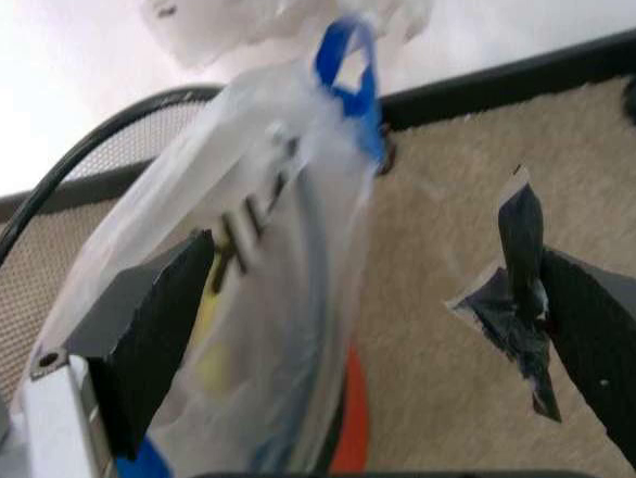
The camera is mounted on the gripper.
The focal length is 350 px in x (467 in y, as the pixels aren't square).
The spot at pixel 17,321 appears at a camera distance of 60.7 cm.
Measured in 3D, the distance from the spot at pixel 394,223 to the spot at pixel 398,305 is 8.5 cm.
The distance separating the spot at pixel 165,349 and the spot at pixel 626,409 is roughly 11.0 cm.
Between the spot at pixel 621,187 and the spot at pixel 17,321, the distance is 89.3 cm.
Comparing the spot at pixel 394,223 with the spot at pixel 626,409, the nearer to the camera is the spot at pixel 626,409.
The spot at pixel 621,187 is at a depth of 38.0 cm.
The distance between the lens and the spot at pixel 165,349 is 9.1 cm.
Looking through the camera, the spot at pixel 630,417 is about 7.8 cm away.
